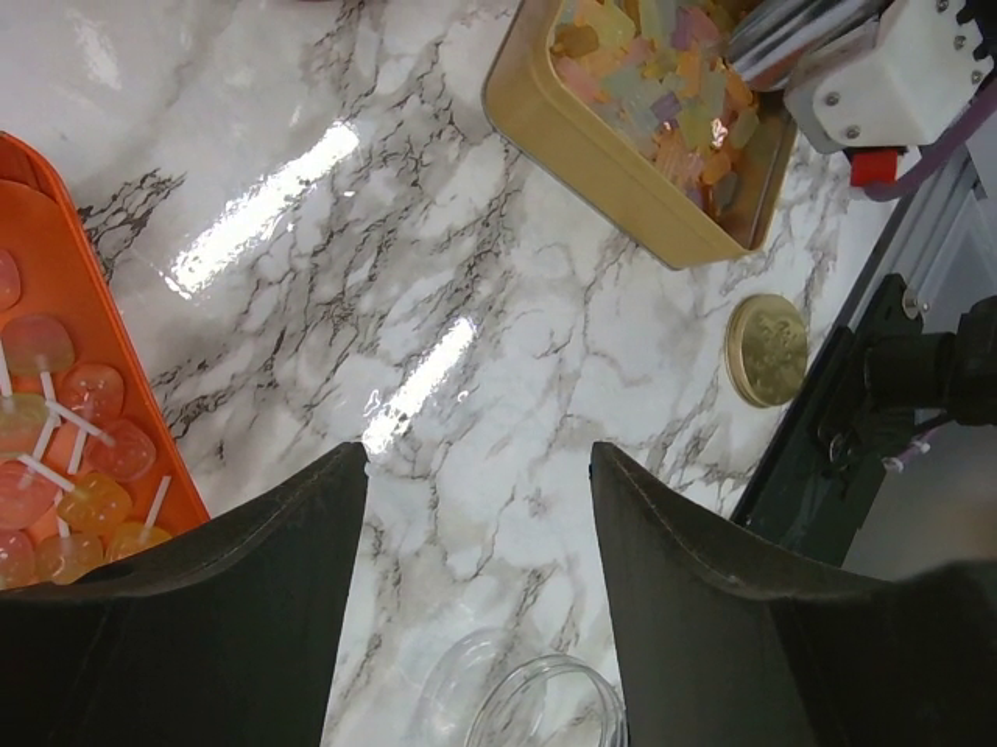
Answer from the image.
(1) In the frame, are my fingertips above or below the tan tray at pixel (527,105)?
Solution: In the frame, the fingertips are below the tan tray at pixel (527,105).
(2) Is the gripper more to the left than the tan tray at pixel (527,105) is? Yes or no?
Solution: Yes.
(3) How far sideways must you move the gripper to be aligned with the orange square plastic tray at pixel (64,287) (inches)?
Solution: 6.2 in to the left, approximately.
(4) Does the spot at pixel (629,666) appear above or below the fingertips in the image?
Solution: The spot at pixel (629,666) appears below the fingertips in the image.
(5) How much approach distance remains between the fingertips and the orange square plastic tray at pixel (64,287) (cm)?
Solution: It's 9.0 cm.
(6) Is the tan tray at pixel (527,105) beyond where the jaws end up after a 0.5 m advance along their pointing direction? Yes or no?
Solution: No.
